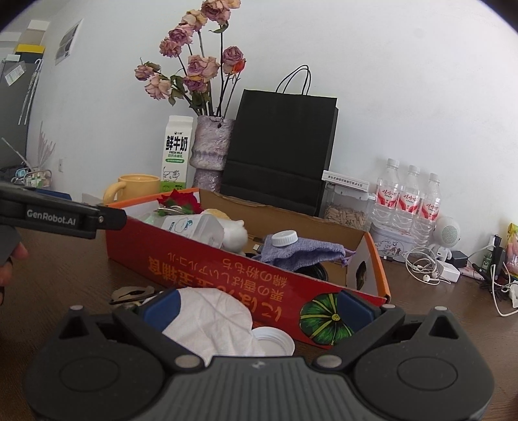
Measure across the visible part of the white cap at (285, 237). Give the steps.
Physical span ≈ 2.9 cm
Opposite edges: (271, 241), (297, 235)
Span in pixels = sqrt((297 - 271)^2 + (241 - 235)^2) = 27 px
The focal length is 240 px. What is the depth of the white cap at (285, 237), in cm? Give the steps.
Depth = focal length * physical span / span in pixels = 240 * 2.9 / 27 = 25.8 cm
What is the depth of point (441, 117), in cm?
46.2
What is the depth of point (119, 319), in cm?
7.2
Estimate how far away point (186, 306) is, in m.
0.20
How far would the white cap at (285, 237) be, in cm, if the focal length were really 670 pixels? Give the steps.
Depth = focal length * physical span / span in pixels = 670 * 2.9 / 27 = 72.0 cm
